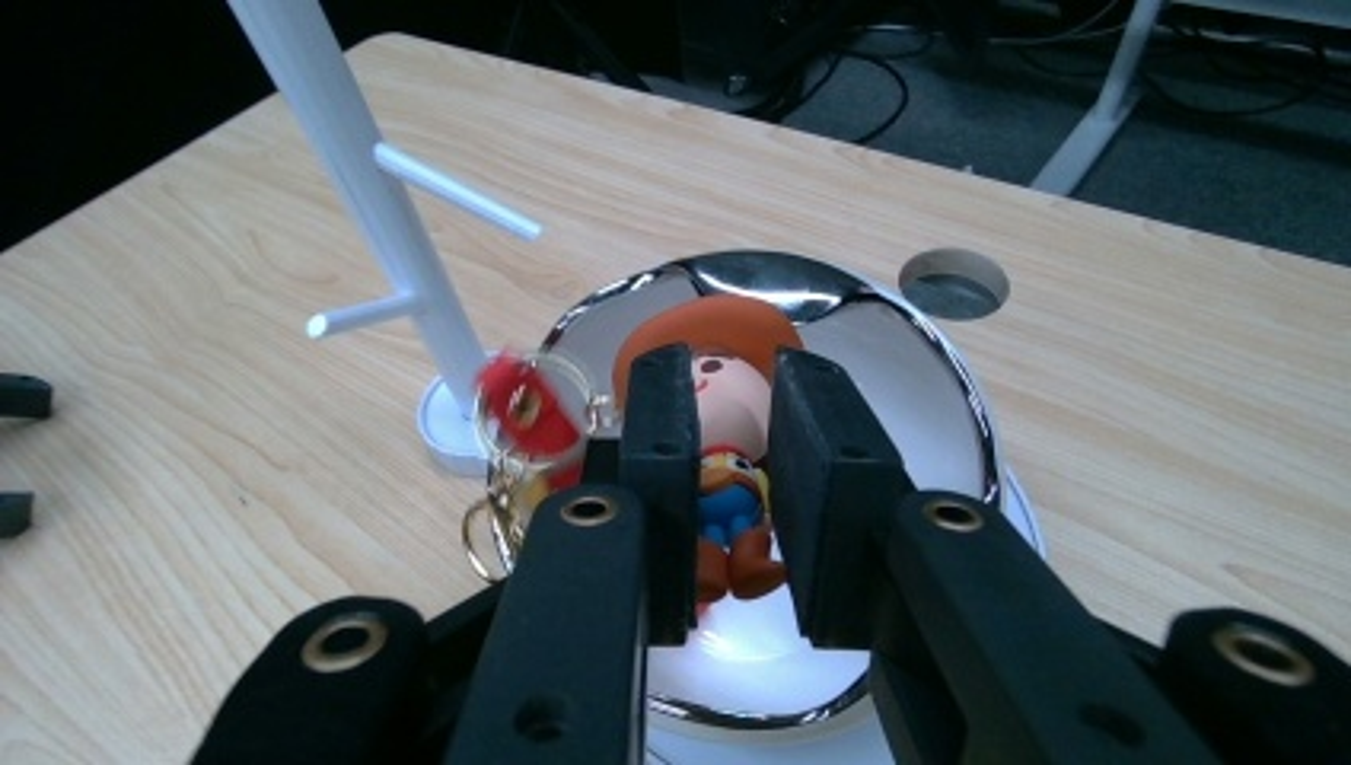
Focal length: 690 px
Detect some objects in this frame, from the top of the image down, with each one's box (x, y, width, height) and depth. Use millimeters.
1. white plastic stand: [229, 0, 309, 475]; 175 mm
2. silver metal bowl: [545, 252, 497, 481]; 165 mm

